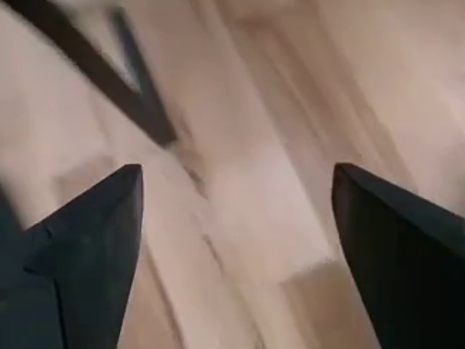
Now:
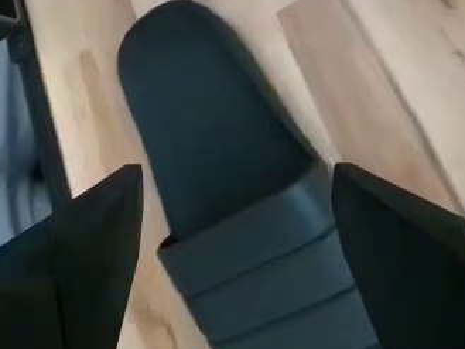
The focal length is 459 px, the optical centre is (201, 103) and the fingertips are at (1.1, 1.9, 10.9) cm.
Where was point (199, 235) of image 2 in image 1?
out of view
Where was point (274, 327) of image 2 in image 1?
out of view
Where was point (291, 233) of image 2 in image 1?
out of view
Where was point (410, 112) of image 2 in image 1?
[168, 305]
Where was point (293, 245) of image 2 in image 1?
out of view
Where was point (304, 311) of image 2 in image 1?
out of view
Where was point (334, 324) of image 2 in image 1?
out of view
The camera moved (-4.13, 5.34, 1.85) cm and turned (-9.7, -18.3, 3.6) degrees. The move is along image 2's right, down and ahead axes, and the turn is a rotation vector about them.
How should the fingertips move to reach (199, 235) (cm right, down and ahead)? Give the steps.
Match in image 1: out of view, so can't triangulate
Depth by eye ≈ 20.0 cm
Right of the camera = (x - centre x) · depth / focal length = (199 - 201) · 20.0 / 459 = -0.1 cm
Down from the camera = (y - centre y) · depth / focal length = (235 - 103) · 20.0 / 459 = 5.8 cm
From the fingertips = (right, down, depth) - fingertips = (-0.1, 5.8, 20.0) - (1.1, 1.9, 10.9) = (-1.2, 3.9, 9.1) cm
Is that point where the fingertips would close? no
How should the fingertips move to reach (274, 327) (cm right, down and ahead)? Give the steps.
Match in image 1: out of view, so can't triangulate
Depth by eye ≈ 18.9 cm
Right of the camera = (x - centre x) · depth / focal length = (274 - 201) · 18.9 / 459 = 3.0 cm
Down from the camera = (y - centre y) · depth / focal length = (327 - 103) · 18.9 / 459 = 9.2 cm
From the fingertips = (right, down, depth) - fingertips = (3.0, 9.2, 18.9) - (1.1, 1.9, 10.9) = (1.9, 7.3, 8.0) cm
Is that point where the fingertips would close? no
